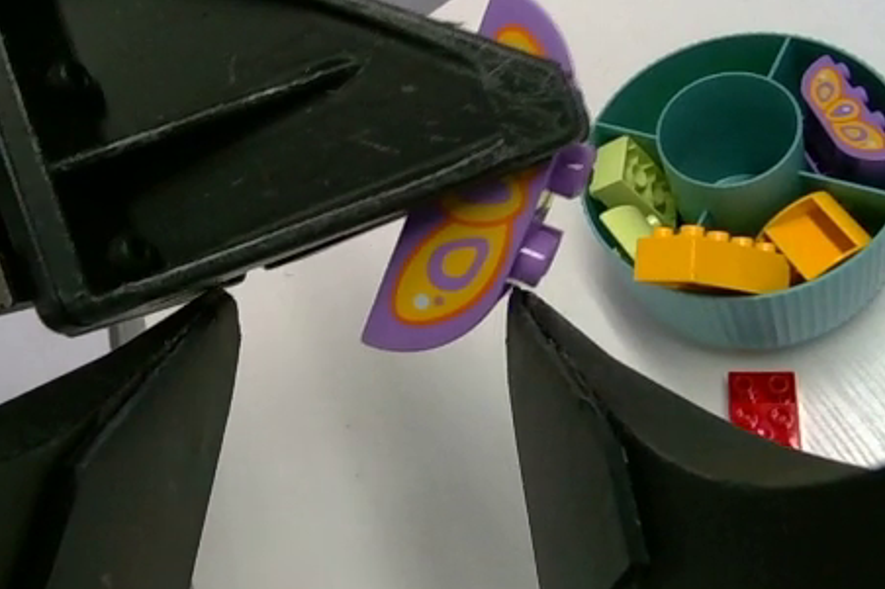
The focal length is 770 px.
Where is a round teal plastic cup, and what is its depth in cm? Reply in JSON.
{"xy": [731, 128], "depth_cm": 37.7}
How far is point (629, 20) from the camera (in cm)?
55.5
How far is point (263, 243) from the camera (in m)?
0.118
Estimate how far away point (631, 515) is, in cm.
7.1
